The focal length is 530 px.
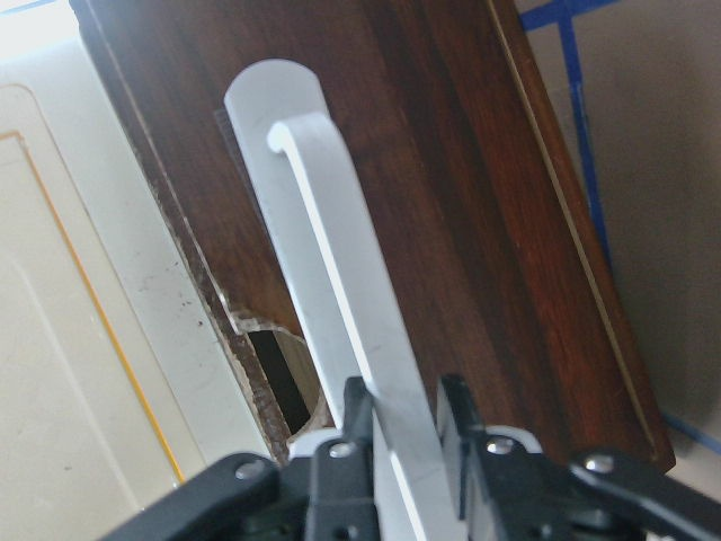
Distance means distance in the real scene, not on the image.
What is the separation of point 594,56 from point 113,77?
21.6 cm

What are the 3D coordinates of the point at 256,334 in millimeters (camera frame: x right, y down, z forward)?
(-53, 31, 246)

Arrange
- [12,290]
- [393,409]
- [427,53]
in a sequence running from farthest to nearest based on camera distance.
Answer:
[427,53], [12,290], [393,409]

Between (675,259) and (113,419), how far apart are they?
27.0 centimetres

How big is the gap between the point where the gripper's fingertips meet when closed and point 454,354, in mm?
116

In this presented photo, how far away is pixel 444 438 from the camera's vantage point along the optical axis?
143 millimetres

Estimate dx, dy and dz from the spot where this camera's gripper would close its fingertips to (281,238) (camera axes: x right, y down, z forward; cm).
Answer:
(-4.0, -4.9, 1.3)

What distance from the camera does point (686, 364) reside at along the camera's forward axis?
0.888 feet

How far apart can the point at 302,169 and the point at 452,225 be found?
0.461ft

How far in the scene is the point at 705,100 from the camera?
0.203m

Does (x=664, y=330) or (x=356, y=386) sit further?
(x=664, y=330)

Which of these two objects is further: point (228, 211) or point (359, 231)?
point (228, 211)

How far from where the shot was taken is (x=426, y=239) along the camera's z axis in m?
0.266

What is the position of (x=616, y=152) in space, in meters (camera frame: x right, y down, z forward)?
(0.120, -0.056, 0.255)

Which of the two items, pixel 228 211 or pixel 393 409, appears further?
pixel 228 211

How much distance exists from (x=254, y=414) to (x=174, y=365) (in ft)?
0.141

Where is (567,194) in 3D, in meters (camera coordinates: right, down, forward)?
(0.106, -0.040, 0.283)

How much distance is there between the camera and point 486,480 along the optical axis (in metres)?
0.099

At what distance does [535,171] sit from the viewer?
28.0 centimetres

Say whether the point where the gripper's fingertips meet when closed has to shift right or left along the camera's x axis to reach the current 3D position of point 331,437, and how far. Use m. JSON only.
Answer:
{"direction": "left", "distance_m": 0.020}

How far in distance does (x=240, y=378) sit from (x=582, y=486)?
0.174 meters

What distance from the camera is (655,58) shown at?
215 mm

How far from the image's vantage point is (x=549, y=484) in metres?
0.099

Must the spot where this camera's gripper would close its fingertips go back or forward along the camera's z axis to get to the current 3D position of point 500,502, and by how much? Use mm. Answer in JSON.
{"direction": "back", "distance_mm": 74}

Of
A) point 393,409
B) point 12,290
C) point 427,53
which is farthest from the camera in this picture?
point 427,53

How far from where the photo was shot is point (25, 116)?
0.737ft

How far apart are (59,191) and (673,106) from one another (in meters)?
0.263
